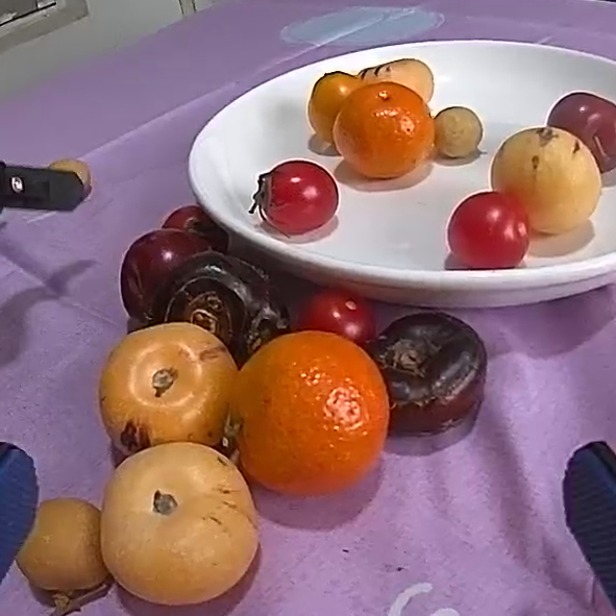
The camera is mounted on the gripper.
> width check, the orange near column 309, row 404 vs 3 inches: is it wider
No.
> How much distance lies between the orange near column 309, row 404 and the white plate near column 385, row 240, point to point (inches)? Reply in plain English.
4.8 inches
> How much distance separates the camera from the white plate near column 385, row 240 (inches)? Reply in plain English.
About 10.7 inches.
